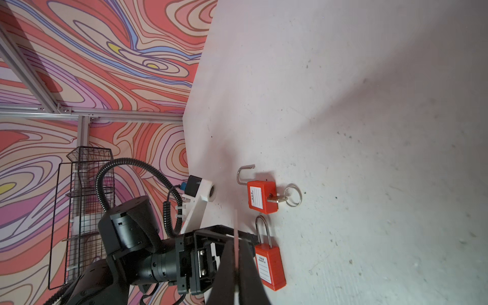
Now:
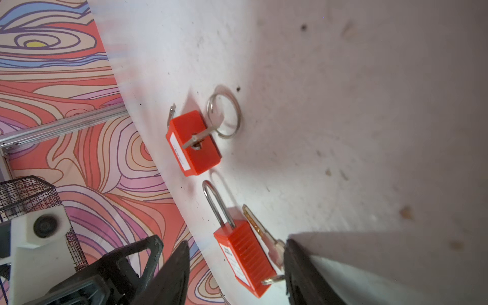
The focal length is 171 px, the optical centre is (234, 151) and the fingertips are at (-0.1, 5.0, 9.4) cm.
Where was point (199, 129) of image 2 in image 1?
[273, 192]
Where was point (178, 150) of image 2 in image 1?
[256, 196]
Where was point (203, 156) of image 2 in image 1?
[271, 206]
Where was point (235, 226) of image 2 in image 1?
[271, 248]
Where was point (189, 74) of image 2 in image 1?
[278, 166]
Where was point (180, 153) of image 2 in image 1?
[257, 198]
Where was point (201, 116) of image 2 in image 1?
[275, 186]
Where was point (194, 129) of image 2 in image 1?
[270, 191]
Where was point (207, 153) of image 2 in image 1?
[273, 206]
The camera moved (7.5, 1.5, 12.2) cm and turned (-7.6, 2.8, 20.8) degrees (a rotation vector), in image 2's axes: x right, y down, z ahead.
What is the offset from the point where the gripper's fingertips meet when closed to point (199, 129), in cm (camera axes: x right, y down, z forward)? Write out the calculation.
In image 1: (273, 192)
Lens distortion: small
Corrected for the turn = (273, 192) rotated by (7.6, -2.8, -20.8) degrees = (272, 154)
Disparity in x = 272 − 199 = 73 px
Pixels from centre = 272 − 234 = 38 px
Depth = (focal length × move right − pixels from centre × move ahead) / disparity = (171 × 7.5 − 38 × 12.2) / 73 = (1282.5 − 463.6) / 73 = 818.9 / 73 = 11.2 cm
Right of the camera = (x − centre x) × depth / focal length = (199 − 234) × 11.2 / 171 = -2.3 cm
Down from the camera = (y − centre y) × depth / focal length = (129 − 151) × 11.2 / 171 = -1.4 cm
From the fingertips = (right, down, depth) − fingertips = (-2.3, -1.4, 11.2) − (-0.1, 5.0, 9.4) = (-2.2, -6.4, 1.8) cm
If I closed now, would that point be between the fingertips? no
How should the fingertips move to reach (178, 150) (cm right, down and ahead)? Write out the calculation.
In image 1: (256, 196)
Lens distortion: small
Corrected for the turn = (256, 196) rotated by (7.6, -2.8, -20.8) degrees = (257, 164)
Disparity in x = 257 − 178 = 79 px
Pixels from centre = 257 − 234 = 23 px
Depth = (focal length × move right − pixels from centre × move ahead) / disparity = (171 × 7.5 − 23 × 12.2) / 79 = (1282.5 − 280.6) / 79 = 1001.9 / 79 = 12.7 cm
Right of the camera = (x − centre x) × depth / focal length = (178 − 234) × 12.7 / 171 = -4.2 cm
Down from the camera = (y − centre y) × depth / focal length = (150 − 151) × 12.7 / 171 = -0.1 cm
From the fingertips = (right, down, depth) − fingertips = (-4.2, -0.1, 12.7) − (-0.1, 5.0, 9.4) = (-4.1, -5.1, 3.3) cm
If I closed now, would that point be between the fingertips? no
